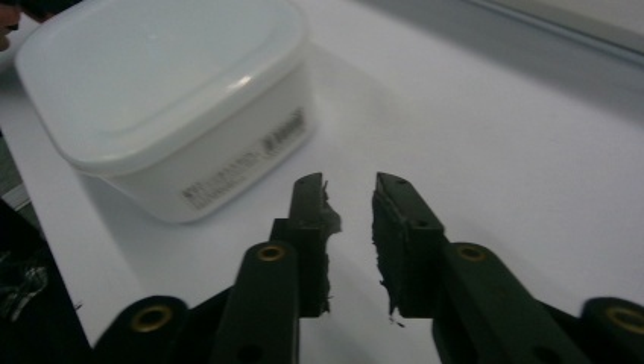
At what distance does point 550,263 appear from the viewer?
135 millimetres

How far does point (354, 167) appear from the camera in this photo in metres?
0.172

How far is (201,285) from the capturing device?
0.492 feet

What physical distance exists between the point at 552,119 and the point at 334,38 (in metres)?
0.143

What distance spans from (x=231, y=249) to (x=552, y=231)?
0.472 feet

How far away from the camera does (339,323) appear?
13.4cm

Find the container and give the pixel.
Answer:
[167,84]

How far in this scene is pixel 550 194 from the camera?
15.0 centimetres

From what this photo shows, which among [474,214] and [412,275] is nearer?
[412,275]

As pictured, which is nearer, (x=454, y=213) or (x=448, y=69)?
(x=454, y=213)

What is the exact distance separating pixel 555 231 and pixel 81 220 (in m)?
0.234

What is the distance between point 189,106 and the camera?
0.423ft

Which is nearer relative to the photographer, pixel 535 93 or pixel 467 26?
pixel 535 93

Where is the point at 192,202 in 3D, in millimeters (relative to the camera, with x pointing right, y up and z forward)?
(-62, -9, 158)

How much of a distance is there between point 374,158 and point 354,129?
0.022m

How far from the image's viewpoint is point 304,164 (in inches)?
6.98

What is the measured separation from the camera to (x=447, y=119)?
18.1 cm

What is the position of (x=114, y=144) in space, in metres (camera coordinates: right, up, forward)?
(-0.078, 0.015, 0.125)
